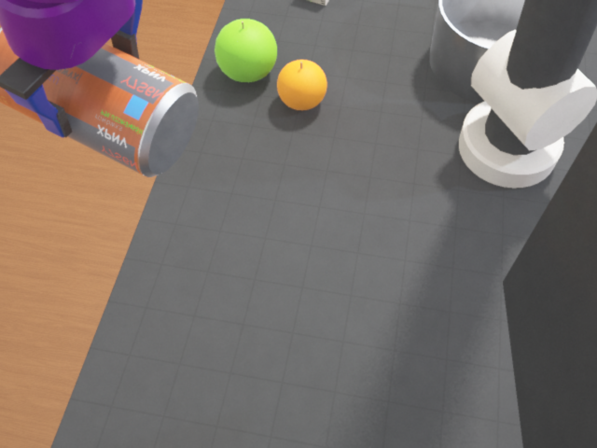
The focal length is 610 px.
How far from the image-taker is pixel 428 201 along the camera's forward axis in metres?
0.733

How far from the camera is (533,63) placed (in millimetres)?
606

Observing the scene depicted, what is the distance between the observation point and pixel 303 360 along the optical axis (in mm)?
633

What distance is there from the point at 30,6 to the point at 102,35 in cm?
4.4

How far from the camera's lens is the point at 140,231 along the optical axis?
2.360 ft

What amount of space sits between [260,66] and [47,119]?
18.09 inches

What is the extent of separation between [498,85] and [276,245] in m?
0.303

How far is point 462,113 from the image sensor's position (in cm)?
80.4

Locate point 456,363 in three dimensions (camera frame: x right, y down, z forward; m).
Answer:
(0.163, 0.144, 0.628)

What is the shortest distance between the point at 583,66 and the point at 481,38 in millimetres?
145

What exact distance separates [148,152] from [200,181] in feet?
1.246

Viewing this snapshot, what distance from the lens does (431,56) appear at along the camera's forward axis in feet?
2.762

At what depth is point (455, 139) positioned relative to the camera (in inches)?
30.78

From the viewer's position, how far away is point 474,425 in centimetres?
59.5

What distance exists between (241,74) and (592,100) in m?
0.422

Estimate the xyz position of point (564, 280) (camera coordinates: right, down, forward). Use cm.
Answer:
(16.5, 3.5, 37.6)

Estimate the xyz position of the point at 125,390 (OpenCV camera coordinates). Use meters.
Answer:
(-0.174, 0.168, 0.622)

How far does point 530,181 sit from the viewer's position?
0.728 metres
